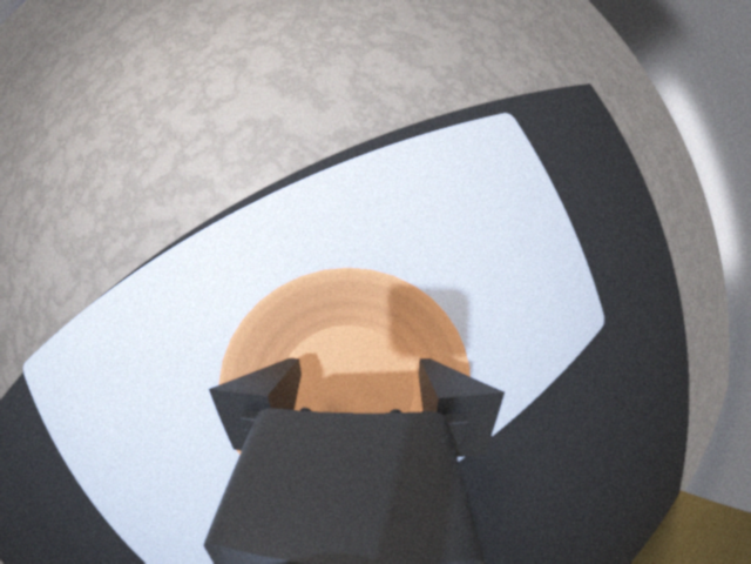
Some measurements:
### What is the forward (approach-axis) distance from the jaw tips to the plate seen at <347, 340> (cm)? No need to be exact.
4cm

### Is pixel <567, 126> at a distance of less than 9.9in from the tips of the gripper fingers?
Nope

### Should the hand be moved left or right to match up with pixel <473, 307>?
Right

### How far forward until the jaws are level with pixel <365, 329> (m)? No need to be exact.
0.04m

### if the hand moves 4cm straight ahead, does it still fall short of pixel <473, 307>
Yep

